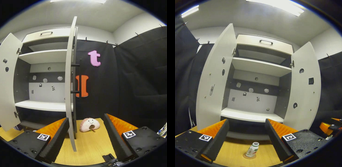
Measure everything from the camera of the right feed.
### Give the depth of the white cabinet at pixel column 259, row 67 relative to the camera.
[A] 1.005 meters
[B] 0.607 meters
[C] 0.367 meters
B

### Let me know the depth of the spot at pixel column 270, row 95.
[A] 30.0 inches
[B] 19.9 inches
A

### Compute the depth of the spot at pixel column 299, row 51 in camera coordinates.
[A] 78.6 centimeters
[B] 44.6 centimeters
B

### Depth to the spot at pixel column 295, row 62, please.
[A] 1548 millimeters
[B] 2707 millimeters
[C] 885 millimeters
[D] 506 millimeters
D

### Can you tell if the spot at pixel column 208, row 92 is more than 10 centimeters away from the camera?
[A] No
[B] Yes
B

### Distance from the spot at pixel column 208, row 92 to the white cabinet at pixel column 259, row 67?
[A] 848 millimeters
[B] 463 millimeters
B

